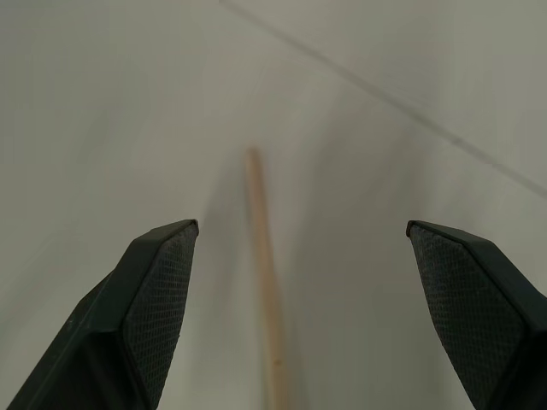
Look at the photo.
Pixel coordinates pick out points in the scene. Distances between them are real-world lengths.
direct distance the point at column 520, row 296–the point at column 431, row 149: 0.110 m
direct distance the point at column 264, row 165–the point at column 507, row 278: 0.092 m
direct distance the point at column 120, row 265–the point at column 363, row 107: 0.128 m
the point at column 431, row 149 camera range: 0.158 m
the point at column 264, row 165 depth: 0.136 m
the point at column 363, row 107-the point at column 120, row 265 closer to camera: the point at column 120, row 265
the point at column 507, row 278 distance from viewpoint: 0.065 m
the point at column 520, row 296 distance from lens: 0.061 m
